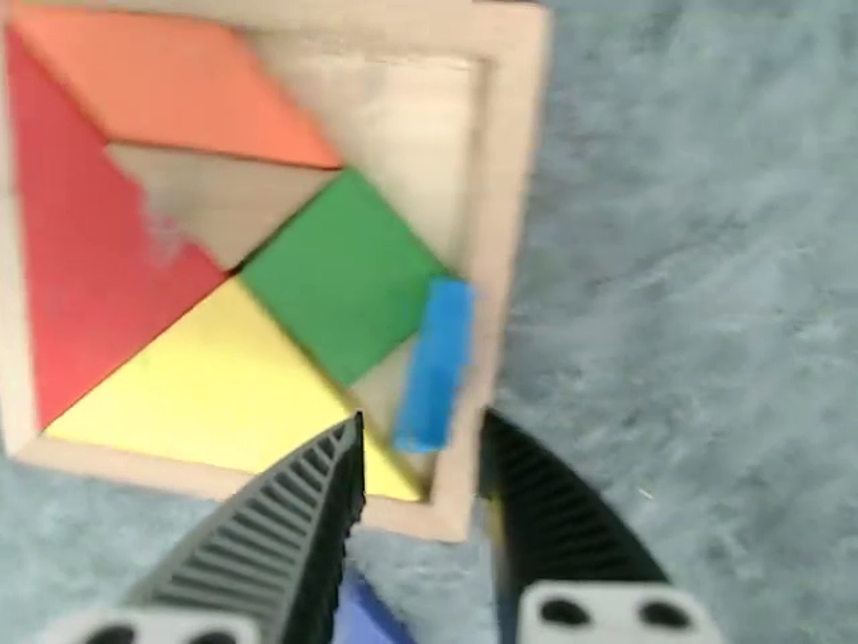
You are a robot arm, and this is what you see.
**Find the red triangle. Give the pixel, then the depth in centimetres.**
74,255, 15 centimeters

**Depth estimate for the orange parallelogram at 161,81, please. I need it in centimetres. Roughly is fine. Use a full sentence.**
The orange parallelogram at 161,81 sits 13 centimeters from the camera.

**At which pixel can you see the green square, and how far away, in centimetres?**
341,277, 14 centimeters

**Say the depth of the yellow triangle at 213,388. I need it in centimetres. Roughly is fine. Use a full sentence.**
Seen from the camera, the yellow triangle at 213,388 lies at a depth of 15 centimeters.

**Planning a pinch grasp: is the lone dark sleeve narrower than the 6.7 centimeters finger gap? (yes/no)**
I can't find the lone dark sleeve in this picture.

